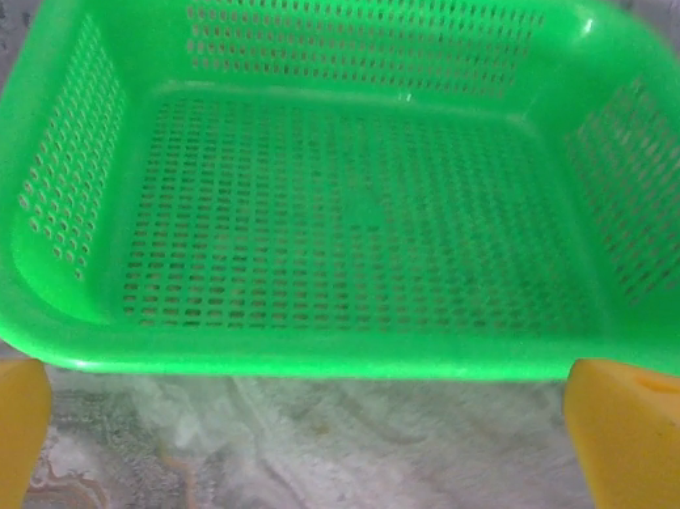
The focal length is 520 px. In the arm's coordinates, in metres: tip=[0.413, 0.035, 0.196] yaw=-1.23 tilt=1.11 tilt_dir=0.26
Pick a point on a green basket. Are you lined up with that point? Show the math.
Green basket: at (305, 355)
Spot straight below the gripper: (242, 506)
Error right in the image ≈ 0.013 m
Error up in the image ≈ 0.037 m
Image right, in the arm's axes = (cos(yaw), sin(yaw)) = (cos(-1.23), sin(-1.23)) = (0.334, -0.942)
Image up, in the arm's axes = (-sin(yaw), cos(yaw)) = (0.942, 0.334)
Move = error right × image right + error up × image up = 0.013 × (0.334, -0.942) + 0.037 × (0.942, 0.334) = (0.039, 0.000) m
Goal = tip + move = (0.413, 0.035) + (0.039, 0.000) = (0.452, 0.035) m
Length of the move = √(0.039² + 0.000²) = 0.039 m
Lined up (within 0.02 m)? 0.039 ≥ 0.02, so no
